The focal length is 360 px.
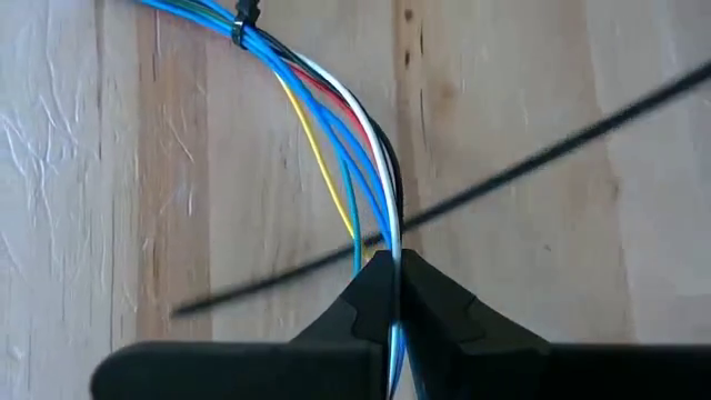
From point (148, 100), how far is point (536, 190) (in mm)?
173

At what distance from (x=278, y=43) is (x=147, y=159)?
7.3cm

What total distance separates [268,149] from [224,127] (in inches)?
0.81

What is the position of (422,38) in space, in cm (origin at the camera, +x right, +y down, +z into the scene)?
(2.9, -7.5, 16.3)

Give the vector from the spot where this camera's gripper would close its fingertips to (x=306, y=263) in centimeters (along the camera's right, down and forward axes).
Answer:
(-3.2, 0.6, 4.0)

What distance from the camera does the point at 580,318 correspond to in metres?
0.156

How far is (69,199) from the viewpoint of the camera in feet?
0.473

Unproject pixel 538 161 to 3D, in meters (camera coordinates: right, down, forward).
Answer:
(0.081, -0.019, 0.162)

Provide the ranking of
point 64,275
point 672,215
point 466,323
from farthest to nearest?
point 672,215, point 64,275, point 466,323

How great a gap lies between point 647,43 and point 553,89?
0.176 ft

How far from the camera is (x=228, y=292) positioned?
14.6 cm

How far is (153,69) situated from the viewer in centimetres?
15.2

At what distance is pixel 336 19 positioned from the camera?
0.527 feet

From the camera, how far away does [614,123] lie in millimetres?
167

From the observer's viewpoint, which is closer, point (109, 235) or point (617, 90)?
point (109, 235)

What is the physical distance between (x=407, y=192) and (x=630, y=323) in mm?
115

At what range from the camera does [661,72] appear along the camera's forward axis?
17.0cm

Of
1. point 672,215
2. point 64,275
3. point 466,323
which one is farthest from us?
point 672,215

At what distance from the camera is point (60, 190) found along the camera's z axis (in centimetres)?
14.4

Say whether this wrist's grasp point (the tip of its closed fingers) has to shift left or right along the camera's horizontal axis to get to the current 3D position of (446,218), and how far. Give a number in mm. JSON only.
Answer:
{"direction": "right", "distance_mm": 28}

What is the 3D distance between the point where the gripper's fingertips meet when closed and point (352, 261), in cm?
4.3

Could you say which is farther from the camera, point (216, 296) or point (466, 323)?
point (216, 296)

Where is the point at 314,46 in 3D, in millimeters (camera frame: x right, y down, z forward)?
(-19, -69, 159)

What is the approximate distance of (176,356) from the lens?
0.113ft

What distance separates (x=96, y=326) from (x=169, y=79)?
4.11 inches

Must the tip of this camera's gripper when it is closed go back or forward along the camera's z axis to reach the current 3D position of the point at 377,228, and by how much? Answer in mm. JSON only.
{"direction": "forward", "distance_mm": 42}
